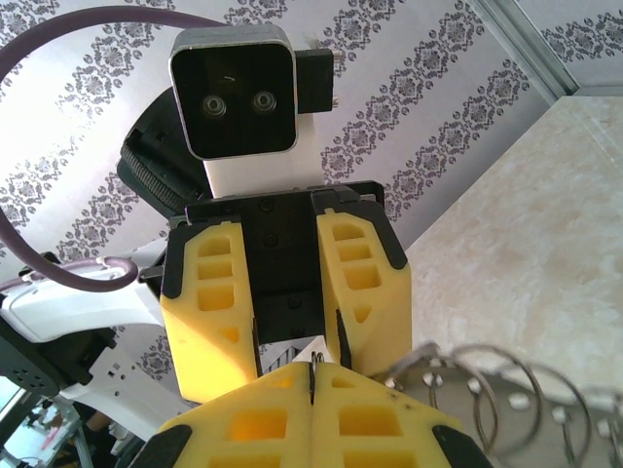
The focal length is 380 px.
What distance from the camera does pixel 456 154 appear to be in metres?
0.73

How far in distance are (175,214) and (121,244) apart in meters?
0.58

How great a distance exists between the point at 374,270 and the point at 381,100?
629 millimetres

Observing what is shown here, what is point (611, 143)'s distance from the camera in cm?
48.7

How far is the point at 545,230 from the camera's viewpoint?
483 millimetres

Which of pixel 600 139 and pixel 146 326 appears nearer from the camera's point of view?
pixel 600 139

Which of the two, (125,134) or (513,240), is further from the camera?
(125,134)

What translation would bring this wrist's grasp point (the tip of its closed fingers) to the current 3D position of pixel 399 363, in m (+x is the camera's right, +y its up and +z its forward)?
(0.026, -0.003, 0.023)

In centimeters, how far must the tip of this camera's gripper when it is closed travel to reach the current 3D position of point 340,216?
6.6

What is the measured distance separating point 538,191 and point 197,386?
570 mm

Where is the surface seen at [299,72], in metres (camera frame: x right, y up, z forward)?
(-0.005, 0.062, 0.144)

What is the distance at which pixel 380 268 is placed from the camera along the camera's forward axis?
0.391ft

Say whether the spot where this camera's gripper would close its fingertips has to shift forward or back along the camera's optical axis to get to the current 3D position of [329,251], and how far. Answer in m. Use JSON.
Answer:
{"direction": "forward", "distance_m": 0.034}

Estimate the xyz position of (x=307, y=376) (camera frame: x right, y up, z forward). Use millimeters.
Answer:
(-1, -29, 81)

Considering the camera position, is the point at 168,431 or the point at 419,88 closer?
the point at 168,431

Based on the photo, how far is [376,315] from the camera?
105 mm

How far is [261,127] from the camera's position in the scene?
145 mm

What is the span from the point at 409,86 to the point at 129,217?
1.893ft

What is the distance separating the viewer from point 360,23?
25.18 inches

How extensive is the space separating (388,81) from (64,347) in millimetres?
621

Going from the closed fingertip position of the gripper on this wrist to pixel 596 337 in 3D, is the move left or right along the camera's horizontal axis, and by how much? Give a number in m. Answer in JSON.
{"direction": "right", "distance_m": 0.262}

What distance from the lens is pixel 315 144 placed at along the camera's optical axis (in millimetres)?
169

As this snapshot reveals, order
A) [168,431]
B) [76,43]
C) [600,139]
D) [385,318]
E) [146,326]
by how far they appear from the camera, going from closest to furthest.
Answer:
1. [168,431]
2. [385,318]
3. [600,139]
4. [76,43]
5. [146,326]

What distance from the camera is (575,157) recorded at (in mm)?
525

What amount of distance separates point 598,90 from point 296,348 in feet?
2.40

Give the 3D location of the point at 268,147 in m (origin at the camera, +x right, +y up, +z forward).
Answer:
(-0.017, 0.035, 0.151)

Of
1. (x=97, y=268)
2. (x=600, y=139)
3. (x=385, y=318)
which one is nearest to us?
(x=385, y=318)
